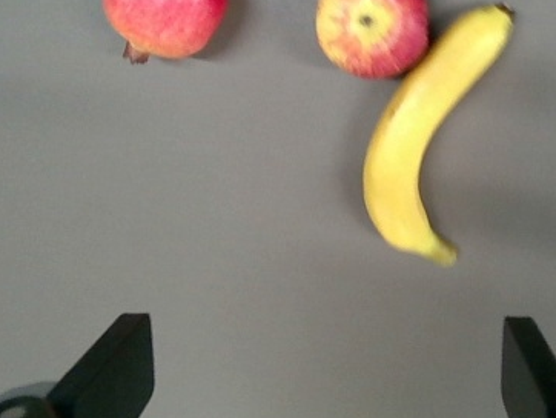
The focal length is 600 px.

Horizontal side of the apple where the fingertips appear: left
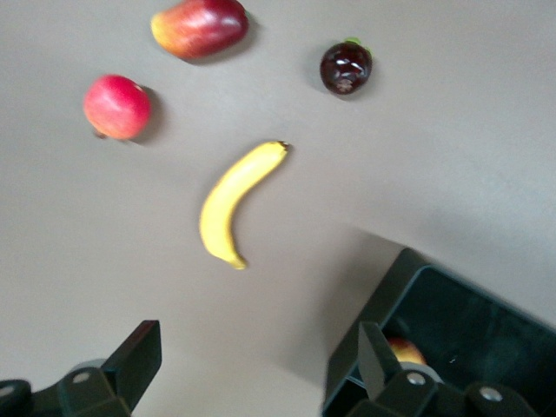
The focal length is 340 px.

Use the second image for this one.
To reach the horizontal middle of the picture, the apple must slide right.
